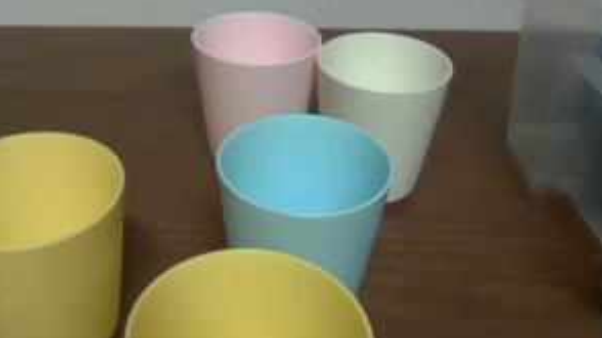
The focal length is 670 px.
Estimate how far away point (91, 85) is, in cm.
50.8
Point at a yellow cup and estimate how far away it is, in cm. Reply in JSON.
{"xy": [23, 203], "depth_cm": 29.3}
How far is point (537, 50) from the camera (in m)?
0.405
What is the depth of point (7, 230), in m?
0.290
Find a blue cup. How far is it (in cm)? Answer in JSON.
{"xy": [304, 169], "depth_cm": 32.2}
